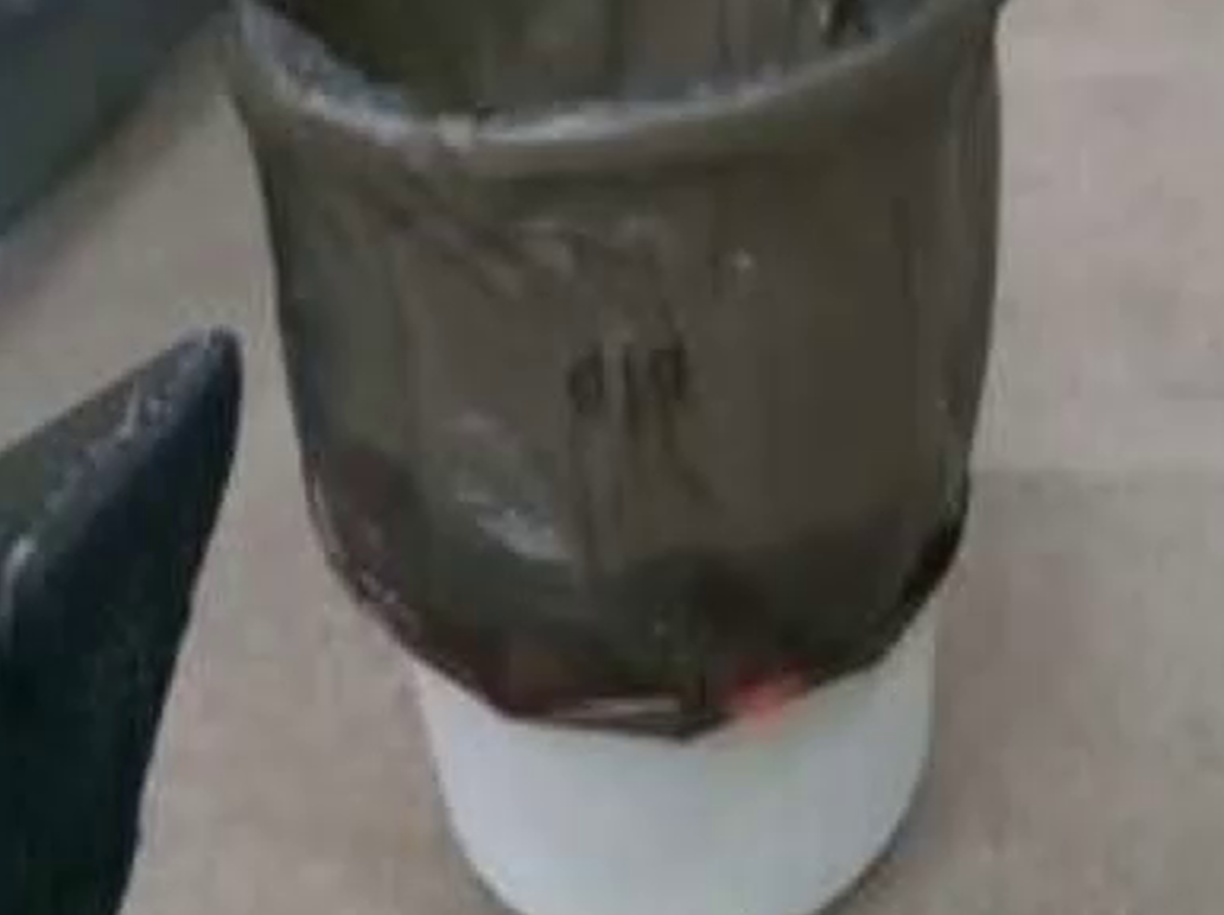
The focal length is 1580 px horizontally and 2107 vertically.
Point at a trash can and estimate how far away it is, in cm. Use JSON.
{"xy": [615, 506], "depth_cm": 44.1}
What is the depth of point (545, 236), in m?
0.408
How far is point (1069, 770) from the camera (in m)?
0.594
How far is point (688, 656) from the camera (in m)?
0.464
